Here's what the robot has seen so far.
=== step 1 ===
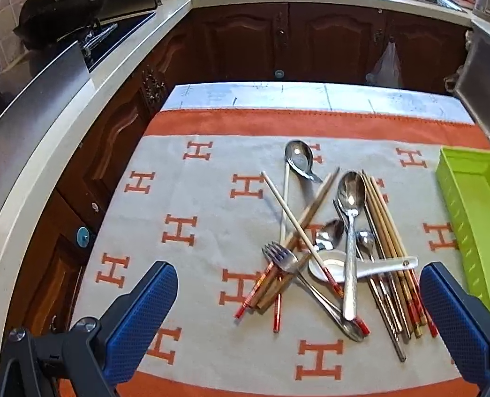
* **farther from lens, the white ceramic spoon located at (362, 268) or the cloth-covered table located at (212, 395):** the white ceramic spoon
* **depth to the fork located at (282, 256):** 0.315 m
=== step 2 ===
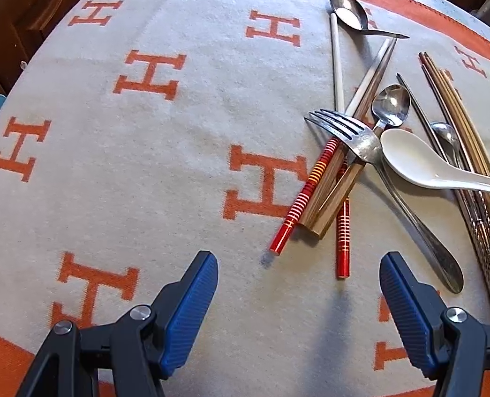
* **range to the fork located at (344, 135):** 0.160 m
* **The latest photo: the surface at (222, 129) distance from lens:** 0.169 m
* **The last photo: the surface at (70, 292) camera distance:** 0.126 m
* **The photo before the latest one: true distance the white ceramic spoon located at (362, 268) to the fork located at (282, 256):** 0.092 m
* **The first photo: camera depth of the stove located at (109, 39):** 0.644 m
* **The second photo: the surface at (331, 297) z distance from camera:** 0.139 m
